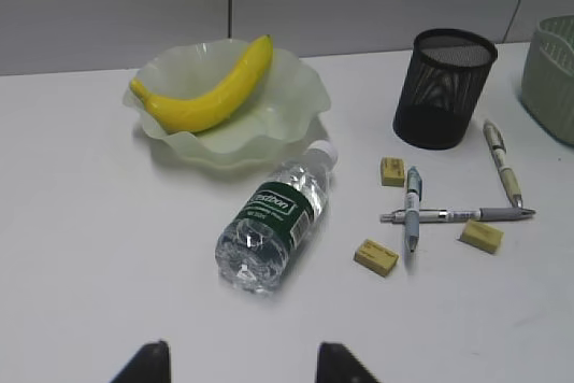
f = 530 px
Viewed in portrait after a clockwise quarter-turn, does the banana lie toward the top or bottom? top
If the image is covered over from the bottom upward, is the banana hidden before the bottle near (255, 246)? no
A person stands in front of the camera, facing it. Which of their hands, left or right, is farther from the banana? left
